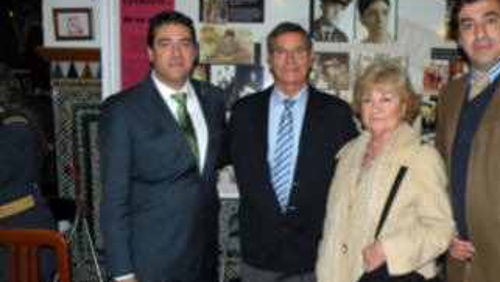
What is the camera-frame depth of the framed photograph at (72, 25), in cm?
311.2
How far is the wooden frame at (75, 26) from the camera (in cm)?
311.2
